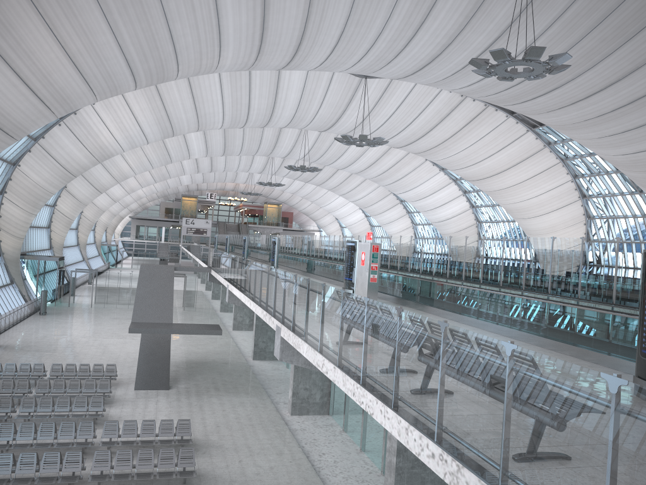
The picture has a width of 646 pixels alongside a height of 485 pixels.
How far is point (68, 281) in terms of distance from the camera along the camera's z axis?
46.8 m

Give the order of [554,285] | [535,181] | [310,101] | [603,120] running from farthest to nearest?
[535,181] → [310,101] → [603,120] → [554,285]

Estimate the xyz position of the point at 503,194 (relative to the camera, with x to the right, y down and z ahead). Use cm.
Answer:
(1730, -457, 5372)

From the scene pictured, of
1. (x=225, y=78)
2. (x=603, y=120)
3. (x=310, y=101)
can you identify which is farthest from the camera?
(x=310, y=101)

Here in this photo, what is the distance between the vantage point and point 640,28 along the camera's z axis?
2707cm

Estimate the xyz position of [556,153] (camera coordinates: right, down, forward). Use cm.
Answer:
(1975, -754, 4727)

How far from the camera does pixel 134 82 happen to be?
27386 millimetres

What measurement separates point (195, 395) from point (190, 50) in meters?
15.6

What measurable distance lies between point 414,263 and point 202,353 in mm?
16409

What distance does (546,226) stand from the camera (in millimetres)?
53597

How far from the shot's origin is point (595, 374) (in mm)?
3146

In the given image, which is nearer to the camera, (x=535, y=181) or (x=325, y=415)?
(x=325, y=415)

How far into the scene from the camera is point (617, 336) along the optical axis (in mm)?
8995

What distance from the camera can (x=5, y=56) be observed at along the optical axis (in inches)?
859

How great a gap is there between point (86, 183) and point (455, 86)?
40.5m

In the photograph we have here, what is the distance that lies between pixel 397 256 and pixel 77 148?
2909 cm

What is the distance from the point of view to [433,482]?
12439 mm

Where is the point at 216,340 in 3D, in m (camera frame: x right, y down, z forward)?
(-6.89, 6.32, 36.28)

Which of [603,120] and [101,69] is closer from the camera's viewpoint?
[101,69]

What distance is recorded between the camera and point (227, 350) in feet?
109

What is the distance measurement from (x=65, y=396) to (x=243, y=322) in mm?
22396

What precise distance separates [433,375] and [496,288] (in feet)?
33.3

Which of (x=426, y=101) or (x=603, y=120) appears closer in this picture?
(x=603, y=120)
